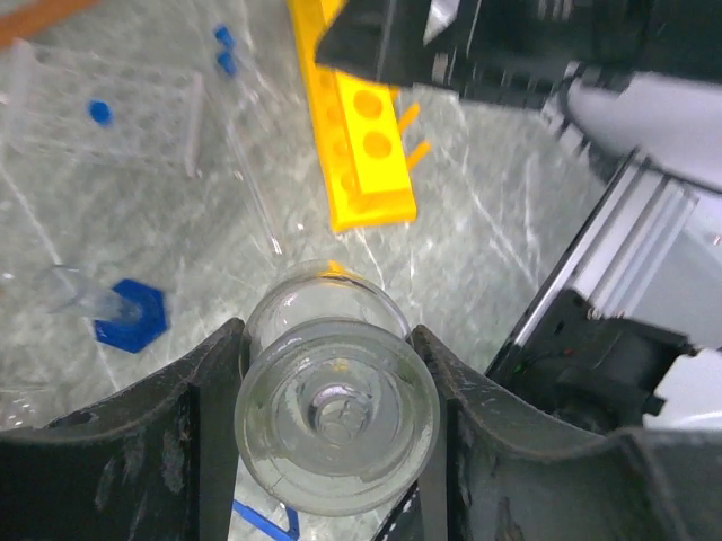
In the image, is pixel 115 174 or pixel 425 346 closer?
pixel 425 346

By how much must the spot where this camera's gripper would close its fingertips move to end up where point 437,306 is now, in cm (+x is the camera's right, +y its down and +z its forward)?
(7.8, 1.4, 29.5)

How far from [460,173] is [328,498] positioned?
41.3 centimetres

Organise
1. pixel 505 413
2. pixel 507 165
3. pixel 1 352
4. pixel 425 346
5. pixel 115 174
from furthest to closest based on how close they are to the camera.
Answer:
pixel 507 165 → pixel 115 174 → pixel 1 352 → pixel 425 346 → pixel 505 413

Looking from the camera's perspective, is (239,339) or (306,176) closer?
(239,339)

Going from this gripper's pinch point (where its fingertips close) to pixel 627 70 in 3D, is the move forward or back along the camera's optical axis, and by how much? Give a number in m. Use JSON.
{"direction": "forward", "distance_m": 0.022}

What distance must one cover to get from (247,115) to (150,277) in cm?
16.3

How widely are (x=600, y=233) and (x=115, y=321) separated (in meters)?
0.461

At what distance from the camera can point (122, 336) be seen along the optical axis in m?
0.364

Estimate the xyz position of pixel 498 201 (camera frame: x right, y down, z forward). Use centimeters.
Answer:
(13.4, -6.8, 48.0)

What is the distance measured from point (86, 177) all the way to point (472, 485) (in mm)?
404

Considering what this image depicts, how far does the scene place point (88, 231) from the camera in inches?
14.74

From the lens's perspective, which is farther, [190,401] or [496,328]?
[496,328]

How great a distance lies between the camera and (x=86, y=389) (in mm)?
355

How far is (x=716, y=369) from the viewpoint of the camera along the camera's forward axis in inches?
11.69

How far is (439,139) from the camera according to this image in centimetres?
47.4

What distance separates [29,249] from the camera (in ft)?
1.183

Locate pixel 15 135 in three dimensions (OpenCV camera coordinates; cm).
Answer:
(-25.6, -10.0, 35.3)

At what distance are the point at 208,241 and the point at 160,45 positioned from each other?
17.7cm

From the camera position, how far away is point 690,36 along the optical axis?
0.148 meters

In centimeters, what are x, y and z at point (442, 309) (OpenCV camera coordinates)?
(7.4, 3.5, 44.5)

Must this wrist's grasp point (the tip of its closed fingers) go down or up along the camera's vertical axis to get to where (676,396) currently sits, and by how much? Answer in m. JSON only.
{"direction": "down", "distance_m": 0.058}

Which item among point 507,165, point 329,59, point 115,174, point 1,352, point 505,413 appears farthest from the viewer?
point 507,165

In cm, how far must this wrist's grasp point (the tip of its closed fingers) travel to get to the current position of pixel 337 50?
15.1

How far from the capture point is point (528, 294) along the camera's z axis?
47.1 centimetres

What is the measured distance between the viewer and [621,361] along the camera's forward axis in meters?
0.330

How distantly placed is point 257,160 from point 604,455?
0.412 meters
